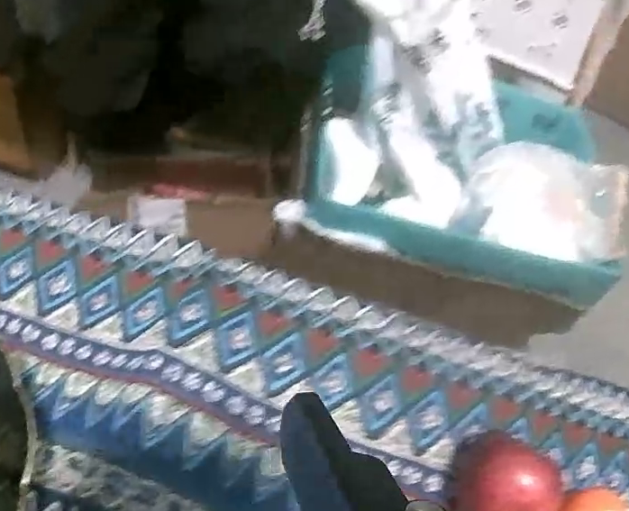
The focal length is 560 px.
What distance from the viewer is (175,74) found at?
63.9 cm

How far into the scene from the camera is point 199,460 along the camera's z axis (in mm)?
301

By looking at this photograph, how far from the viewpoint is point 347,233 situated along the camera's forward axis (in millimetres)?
515

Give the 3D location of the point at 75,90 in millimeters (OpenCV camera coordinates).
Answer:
(-247, -180, 536)

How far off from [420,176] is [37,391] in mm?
406

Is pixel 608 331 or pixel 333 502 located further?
pixel 608 331

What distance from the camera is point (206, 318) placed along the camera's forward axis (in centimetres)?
34.7

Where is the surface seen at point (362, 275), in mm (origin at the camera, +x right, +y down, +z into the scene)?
(49, 19, 556)

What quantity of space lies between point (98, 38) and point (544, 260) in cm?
48.7

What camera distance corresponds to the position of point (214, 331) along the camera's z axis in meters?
0.345

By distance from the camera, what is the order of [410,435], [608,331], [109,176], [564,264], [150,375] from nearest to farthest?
[150,375] < [410,435] < [564,264] < [109,176] < [608,331]

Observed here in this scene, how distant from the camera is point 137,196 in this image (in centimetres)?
70.8

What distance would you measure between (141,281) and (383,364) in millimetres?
177

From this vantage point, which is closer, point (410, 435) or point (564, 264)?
point (410, 435)

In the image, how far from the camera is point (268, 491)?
309 mm

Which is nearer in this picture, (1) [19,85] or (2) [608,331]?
(1) [19,85]

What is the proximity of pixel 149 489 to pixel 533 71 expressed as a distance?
2.239 ft

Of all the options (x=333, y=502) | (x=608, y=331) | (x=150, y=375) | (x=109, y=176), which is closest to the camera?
(x=333, y=502)

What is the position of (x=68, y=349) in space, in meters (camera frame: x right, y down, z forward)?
(-0.160, 0.063, 0.337)

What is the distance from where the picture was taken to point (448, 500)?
33.7cm

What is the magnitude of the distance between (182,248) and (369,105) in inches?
10.36

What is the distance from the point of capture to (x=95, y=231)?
0.385 meters

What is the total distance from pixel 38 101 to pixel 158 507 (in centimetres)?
72.3
